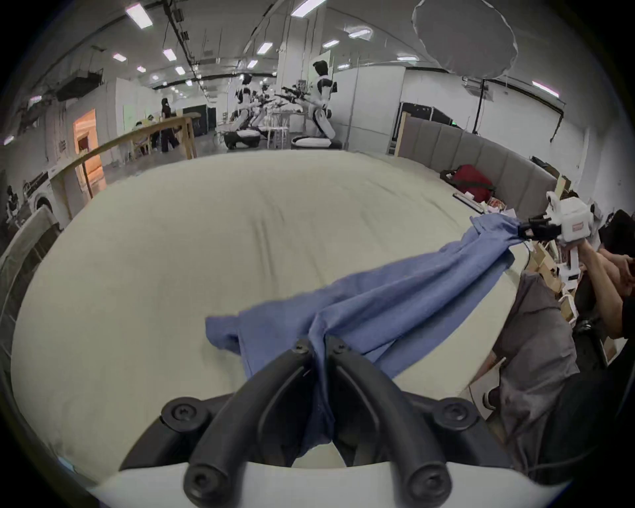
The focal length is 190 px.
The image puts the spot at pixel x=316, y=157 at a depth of 81.5cm.
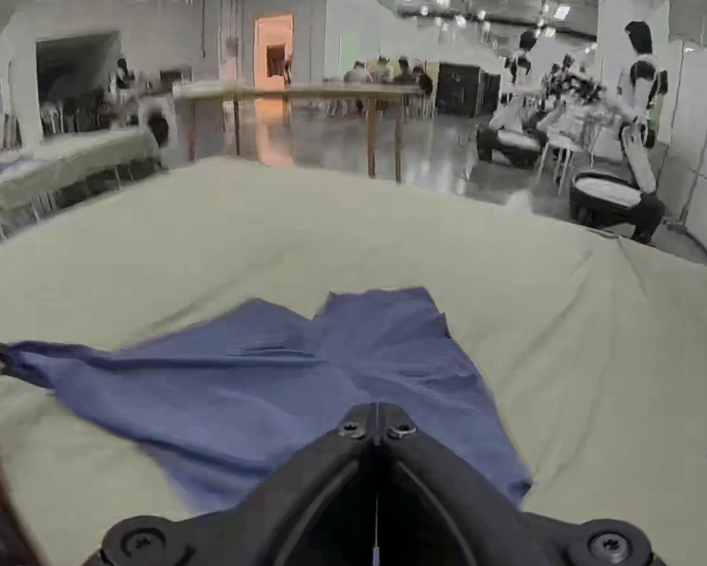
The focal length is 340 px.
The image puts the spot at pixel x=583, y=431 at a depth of 31.4cm.
